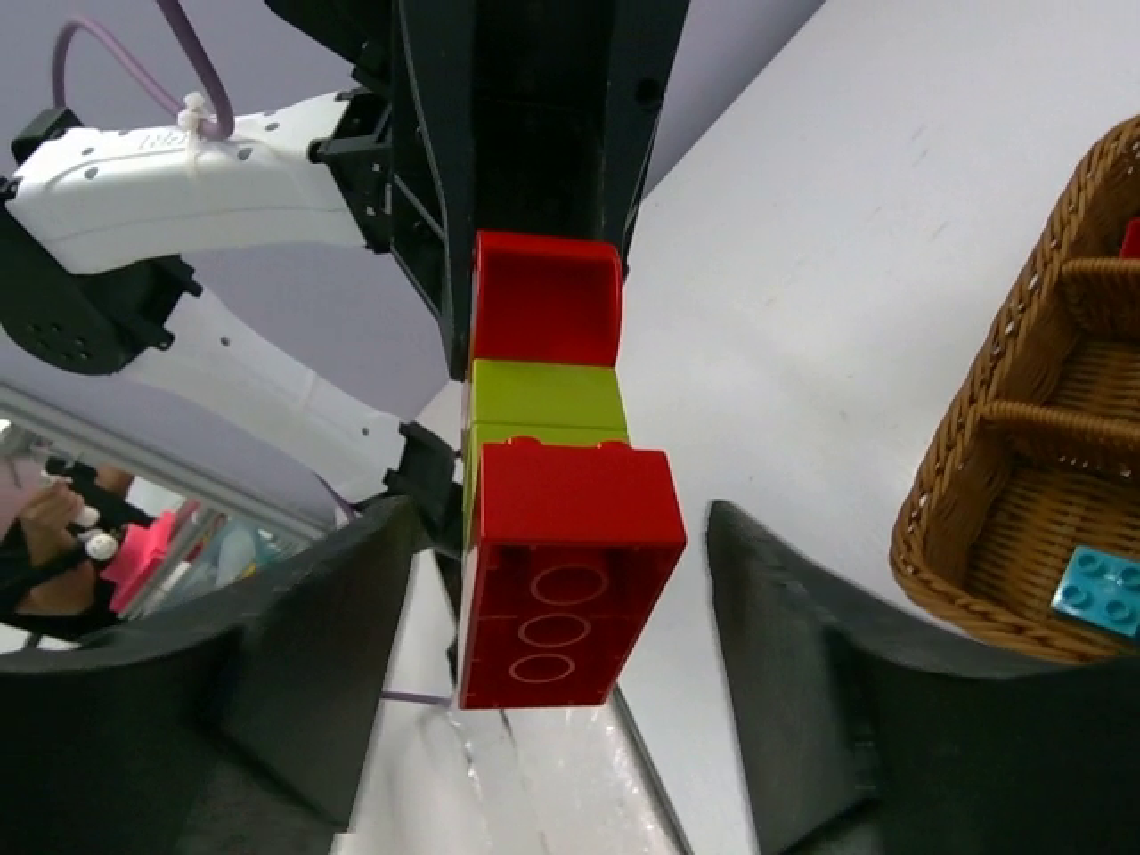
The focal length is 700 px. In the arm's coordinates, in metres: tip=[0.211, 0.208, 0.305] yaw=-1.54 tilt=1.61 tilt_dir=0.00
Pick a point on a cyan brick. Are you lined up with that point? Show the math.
Cyan brick: at (1105, 588)
Spot straight below the gripper: (559, 510)
Offset right in the image ≈ 0.078 m
Offset up in the image ≈ 0.064 m, after correcting for the viewing angle (in raw pixels, the point is below the landing spot)
Image right, in the arm's axes = (cos(yaw), sin(yaw)) = (cos(-1.54), sin(-1.54)) = (0.031, -1.000)
Image up, in the arm's axes = (-sin(yaw), cos(yaw)) = (1.000, 0.031)
Move = offset right × image right + offset up × image up = 0.078 × (0.031, -1.000) + 0.064 × (1.000, 0.031) = (0.066, -0.076) m
Target = tip + move = (0.211, 0.208) + (0.066, -0.076) = (0.277, 0.132) m
Length of the move = √(0.066² + (-0.076)²) = 0.101 m
Lined up (within 0.02 m)? 0.101 ≥ 0.02, so no
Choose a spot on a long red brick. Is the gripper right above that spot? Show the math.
Long red brick: at (567, 570)
Spot straight below the gripper: (559, 510)
Offset right in the image ≈ 0.015 m
Offset up in the image ≈ -0.026 m
Image right, in the arm's axes = (cos(yaw), sin(yaw)) = (cos(-1.54), sin(-1.54)) = (0.031, -1.000)
Image up, in the arm's axes = (-sin(yaw), cos(yaw)) = (1.000, 0.031)
Move = offset right × image right + offset up × image up = 0.015 × (0.031, -1.000) + (-0.026) × (1.000, 0.031) = (-0.026, -0.016) m
Target = tip + move = (0.211, 0.208) + (-0.026, -0.016) = (0.185, 0.192) m
Length of the move = √((-0.026)² + (-0.016)²) = 0.031 m
Lined up (within 0.02 m)? 0.031 ≥ 0.02, so no
